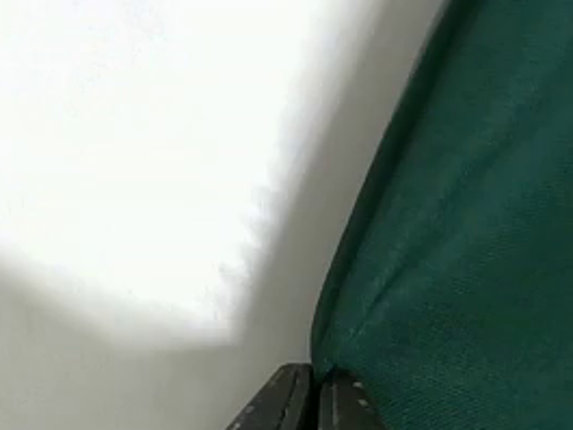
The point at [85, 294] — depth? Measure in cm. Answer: Around 15.4cm.
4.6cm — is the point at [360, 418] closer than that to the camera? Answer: No.
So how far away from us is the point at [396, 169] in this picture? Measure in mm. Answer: Around 162mm.
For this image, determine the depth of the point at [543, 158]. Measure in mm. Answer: Around 165mm.
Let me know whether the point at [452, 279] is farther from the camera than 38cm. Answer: No.
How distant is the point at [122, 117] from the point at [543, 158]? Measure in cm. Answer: Around 8.0cm.
